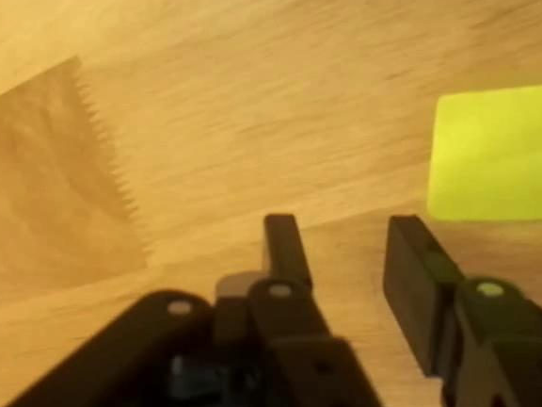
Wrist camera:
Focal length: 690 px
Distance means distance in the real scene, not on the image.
> Calculate the distance from pixel (x=425, y=151) to pixel (x=359, y=214).
roughly 1.1 inches
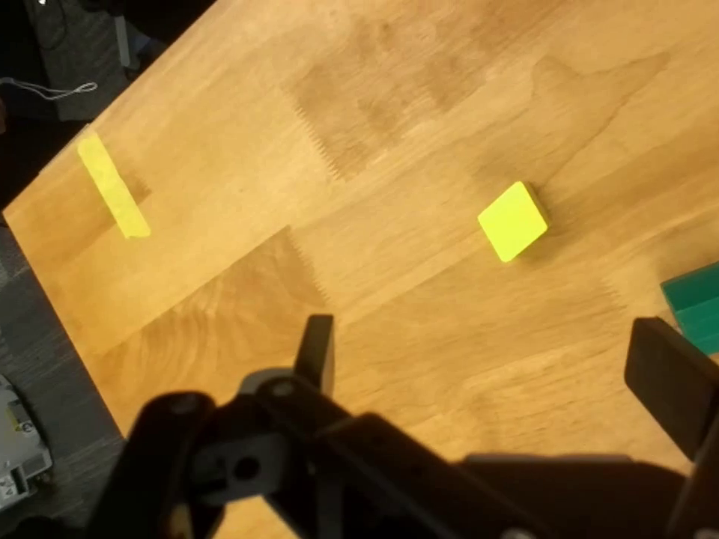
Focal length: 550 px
> Calculate the distance from pixel (x=540, y=162) to pixel (x=434, y=89).
roughly 2.9 inches
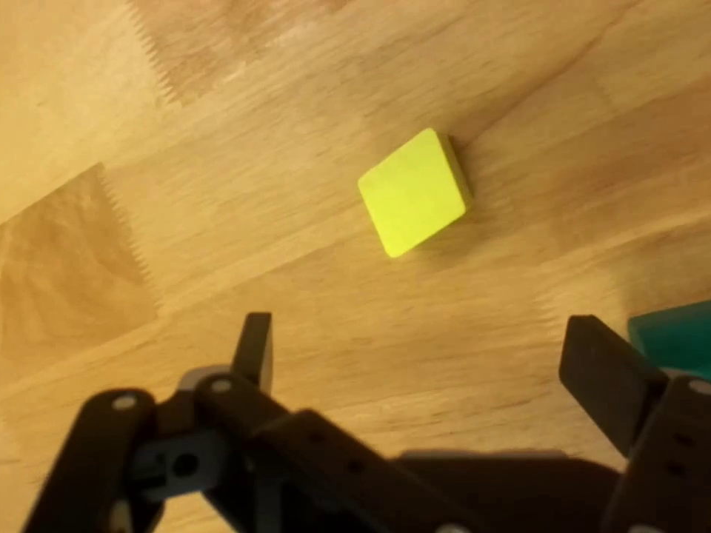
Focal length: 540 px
> Calculate the distance from pixel (x=289, y=363) to pixel (x=313, y=57).
roughly 4.9 inches
